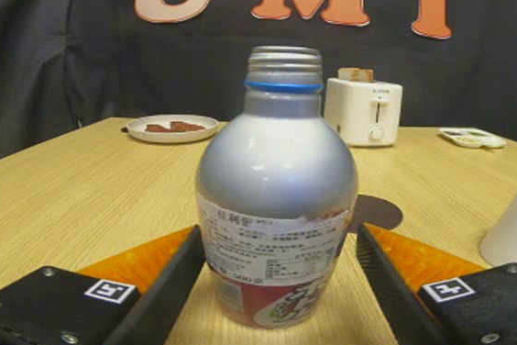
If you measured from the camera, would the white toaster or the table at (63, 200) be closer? table
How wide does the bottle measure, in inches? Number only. 2.4
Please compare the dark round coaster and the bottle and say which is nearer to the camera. bottle
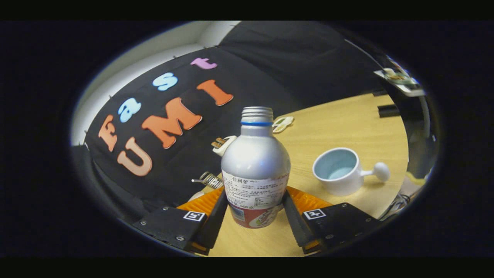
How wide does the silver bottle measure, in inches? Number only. 2.3
